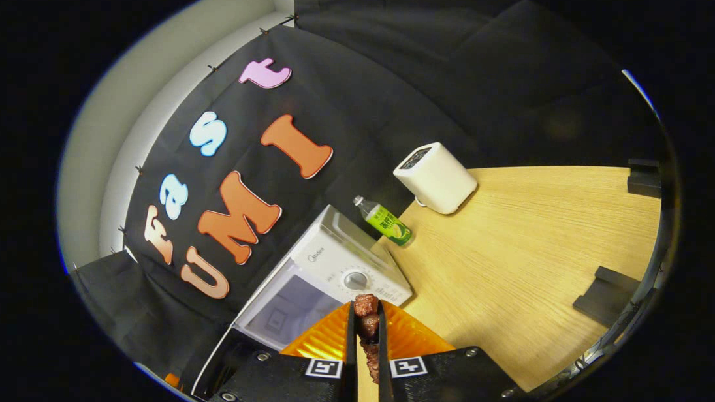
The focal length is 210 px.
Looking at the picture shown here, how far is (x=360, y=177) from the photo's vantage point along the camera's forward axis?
0.84m

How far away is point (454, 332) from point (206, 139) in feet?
3.95

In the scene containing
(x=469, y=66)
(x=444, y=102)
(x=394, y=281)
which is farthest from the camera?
(x=444, y=102)

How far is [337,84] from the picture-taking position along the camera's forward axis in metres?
0.80

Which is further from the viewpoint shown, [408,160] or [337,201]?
[337,201]

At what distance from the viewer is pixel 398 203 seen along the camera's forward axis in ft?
2.82

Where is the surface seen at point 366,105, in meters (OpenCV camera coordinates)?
(0.037, -0.466, 0.813)

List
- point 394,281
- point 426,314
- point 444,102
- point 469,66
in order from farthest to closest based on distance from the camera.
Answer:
point 444,102
point 469,66
point 394,281
point 426,314

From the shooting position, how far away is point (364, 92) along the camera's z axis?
0.80m

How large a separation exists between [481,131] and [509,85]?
304mm

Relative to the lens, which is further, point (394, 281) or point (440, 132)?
point (440, 132)

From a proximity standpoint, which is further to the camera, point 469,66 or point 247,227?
point 247,227

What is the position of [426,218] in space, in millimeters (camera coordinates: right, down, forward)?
(204, 59, 591)

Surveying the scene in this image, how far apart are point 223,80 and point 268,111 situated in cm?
44.9

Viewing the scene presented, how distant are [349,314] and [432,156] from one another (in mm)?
415

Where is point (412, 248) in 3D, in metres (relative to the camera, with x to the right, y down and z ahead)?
(0.145, 0.142, 0.527)

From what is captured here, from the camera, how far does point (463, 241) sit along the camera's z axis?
371mm

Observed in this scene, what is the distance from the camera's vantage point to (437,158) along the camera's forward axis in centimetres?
43.6

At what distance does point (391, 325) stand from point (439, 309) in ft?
0.82

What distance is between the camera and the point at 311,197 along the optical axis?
33.78 inches

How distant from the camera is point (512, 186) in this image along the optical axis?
0.34 metres

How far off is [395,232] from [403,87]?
2.389 feet

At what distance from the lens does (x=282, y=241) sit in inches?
34.53
